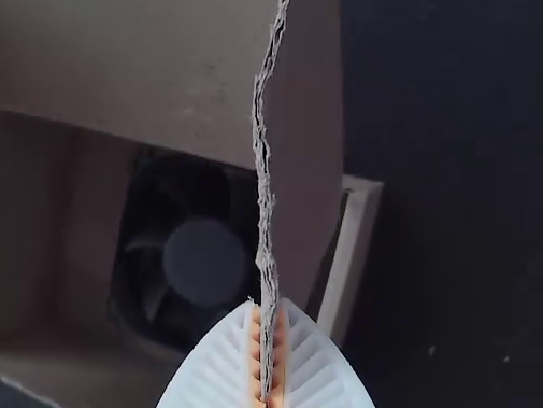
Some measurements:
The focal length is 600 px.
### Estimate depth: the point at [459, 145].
about 27.2 cm

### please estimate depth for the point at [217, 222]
about 27.7 cm

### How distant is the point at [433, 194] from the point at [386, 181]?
about 2.4 cm

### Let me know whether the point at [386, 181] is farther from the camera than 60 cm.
no

